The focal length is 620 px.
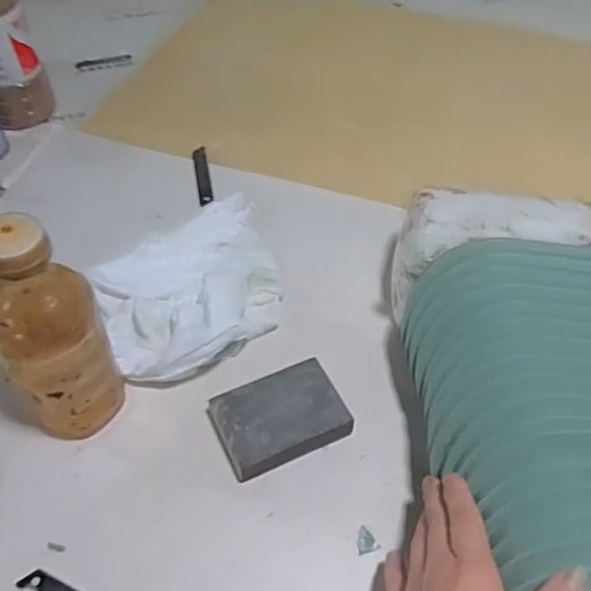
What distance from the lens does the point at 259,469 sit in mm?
477

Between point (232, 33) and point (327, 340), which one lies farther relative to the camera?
point (232, 33)

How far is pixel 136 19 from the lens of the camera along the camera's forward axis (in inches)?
39.42

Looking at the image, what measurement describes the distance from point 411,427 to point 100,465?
0.838 ft

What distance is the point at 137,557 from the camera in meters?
0.458

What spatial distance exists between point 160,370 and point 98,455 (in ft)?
0.272

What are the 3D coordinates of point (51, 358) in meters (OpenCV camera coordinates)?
(-0.165, 0.043, 0.418)

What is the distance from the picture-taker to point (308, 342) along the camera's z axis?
1.870 ft

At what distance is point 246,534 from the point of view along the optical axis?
46.9cm

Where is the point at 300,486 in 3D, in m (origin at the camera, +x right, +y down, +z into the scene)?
(0.004, 0.151, 0.489)

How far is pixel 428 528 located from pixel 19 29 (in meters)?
0.702

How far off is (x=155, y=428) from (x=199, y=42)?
21.01 inches

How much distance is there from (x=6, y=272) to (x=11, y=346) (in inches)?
2.52

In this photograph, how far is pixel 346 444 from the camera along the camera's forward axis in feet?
1.670

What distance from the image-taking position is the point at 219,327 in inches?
20.24

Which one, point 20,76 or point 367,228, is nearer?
point 367,228

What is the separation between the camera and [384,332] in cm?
57.9

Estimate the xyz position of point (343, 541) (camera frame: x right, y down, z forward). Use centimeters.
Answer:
(3.6, 18.3, 46.1)

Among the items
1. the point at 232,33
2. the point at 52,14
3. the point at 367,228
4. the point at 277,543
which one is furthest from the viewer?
the point at 52,14

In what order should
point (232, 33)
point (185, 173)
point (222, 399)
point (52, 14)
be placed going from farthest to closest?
point (52, 14), point (232, 33), point (185, 173), point (222, 399)

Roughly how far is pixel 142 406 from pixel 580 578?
0.348 meters

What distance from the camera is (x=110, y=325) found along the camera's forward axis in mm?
553

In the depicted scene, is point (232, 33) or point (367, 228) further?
point (232, 33)
